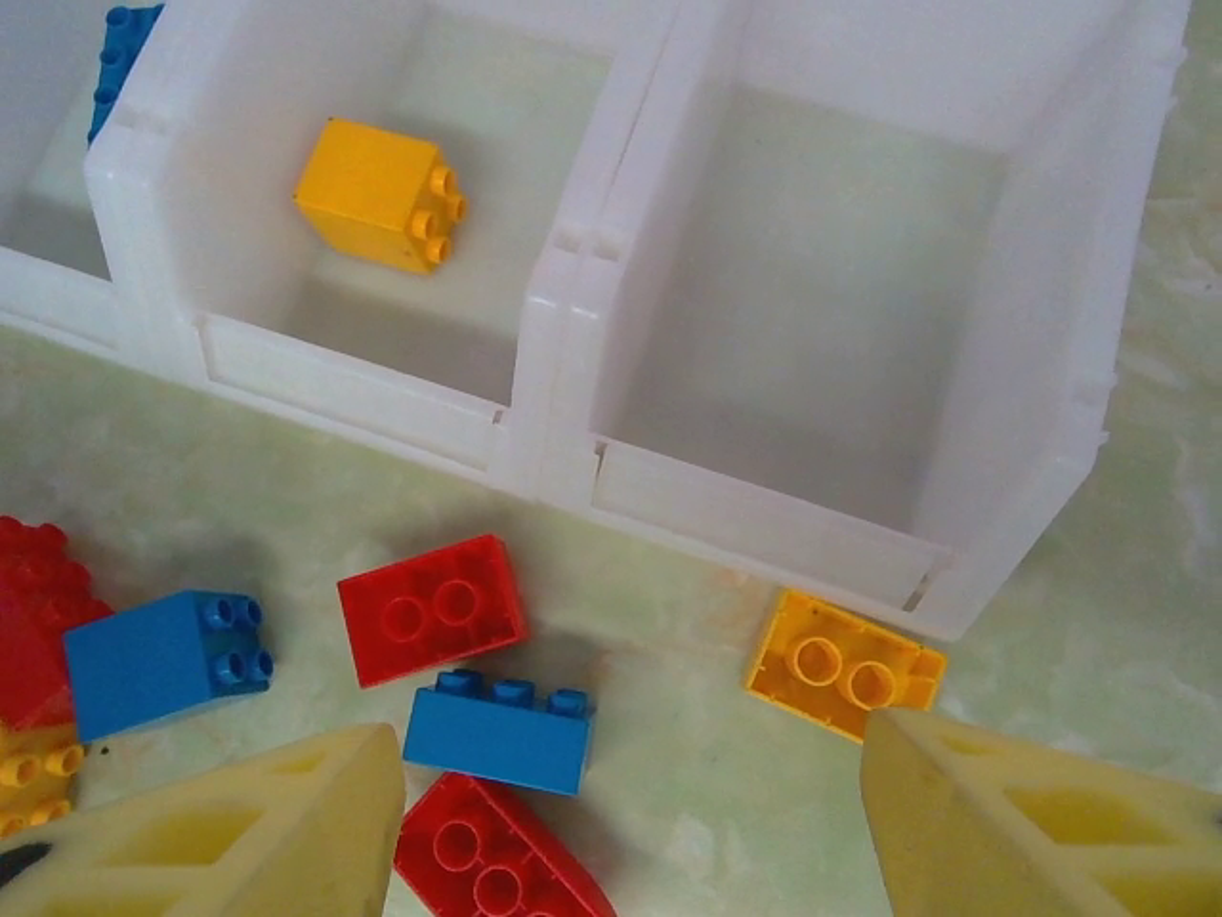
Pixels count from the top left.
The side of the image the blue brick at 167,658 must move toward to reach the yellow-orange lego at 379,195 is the right.
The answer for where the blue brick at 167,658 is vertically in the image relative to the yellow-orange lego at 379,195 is down.
